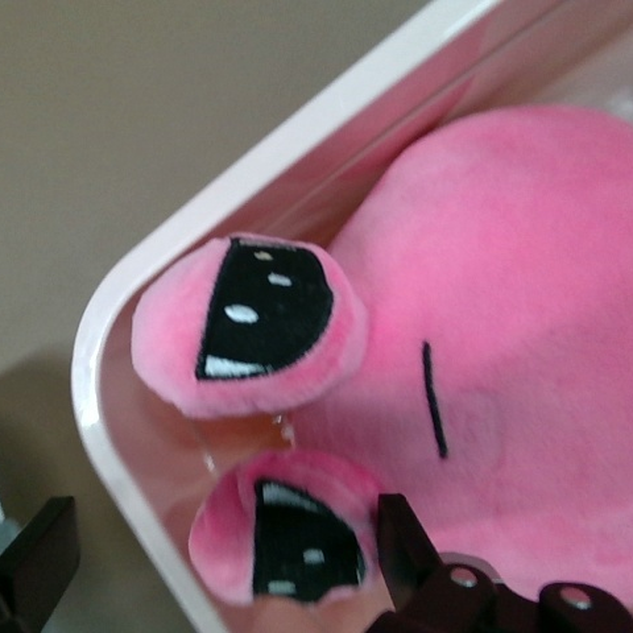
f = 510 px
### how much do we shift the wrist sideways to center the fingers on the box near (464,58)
0.073 m to the right, roughly.

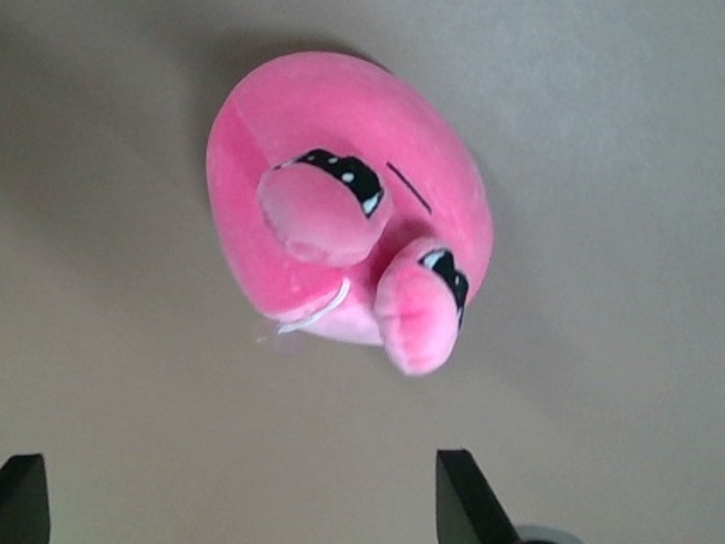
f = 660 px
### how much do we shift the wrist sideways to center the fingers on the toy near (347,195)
0.037 m to the right, roughly.

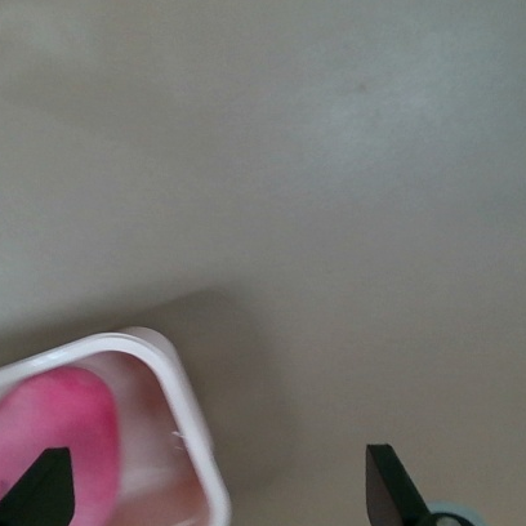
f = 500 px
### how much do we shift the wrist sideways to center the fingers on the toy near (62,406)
0.169 m to the left, roughly.

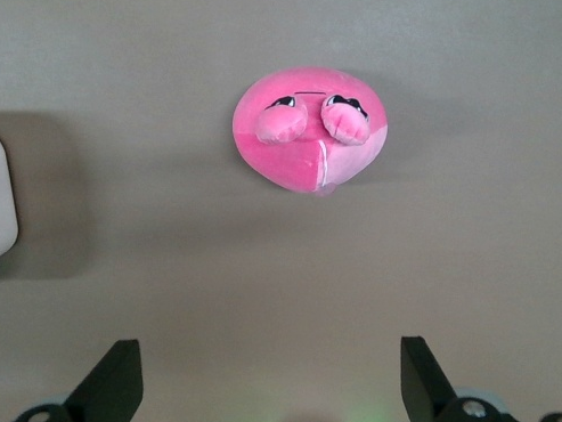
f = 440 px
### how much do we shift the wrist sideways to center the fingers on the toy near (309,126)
0.023 m to the right, roughly.

